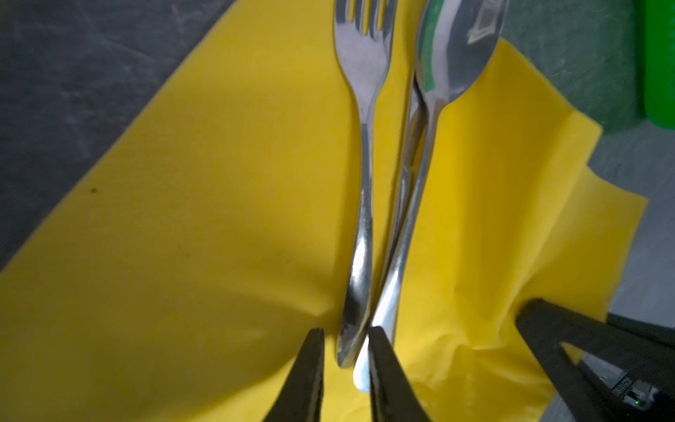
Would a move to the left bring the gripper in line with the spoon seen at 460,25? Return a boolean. false
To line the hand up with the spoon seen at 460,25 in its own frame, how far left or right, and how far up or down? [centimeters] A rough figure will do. Move the gripper 5 cm right and 10 cm up.
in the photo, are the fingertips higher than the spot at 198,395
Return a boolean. True.
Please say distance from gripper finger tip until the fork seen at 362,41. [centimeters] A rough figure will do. Around 10 cm, I'd say.
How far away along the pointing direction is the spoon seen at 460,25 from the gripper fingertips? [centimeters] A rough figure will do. Close to 5 cm.
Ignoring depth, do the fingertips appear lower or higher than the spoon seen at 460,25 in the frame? The fingertips are lower in the frame.
